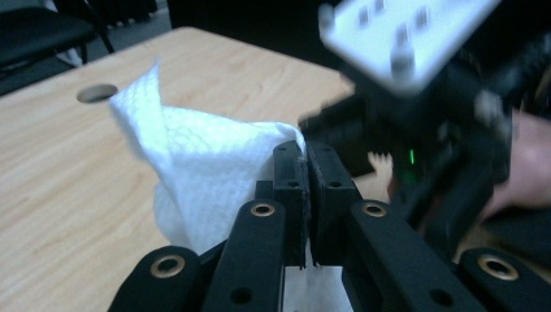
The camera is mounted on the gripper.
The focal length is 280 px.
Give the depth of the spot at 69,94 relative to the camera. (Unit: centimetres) About 36.5 cm
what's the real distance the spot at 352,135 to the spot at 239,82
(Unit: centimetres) About 28.4 cm
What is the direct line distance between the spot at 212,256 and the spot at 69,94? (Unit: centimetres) About 40.5 cm
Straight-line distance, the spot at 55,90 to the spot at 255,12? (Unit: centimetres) About 62.6 cm
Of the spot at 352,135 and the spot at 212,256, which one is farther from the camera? The spot at 352,135
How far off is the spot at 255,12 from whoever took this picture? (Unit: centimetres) About 83.9 cm
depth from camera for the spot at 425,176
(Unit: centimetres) About 11.9 cm
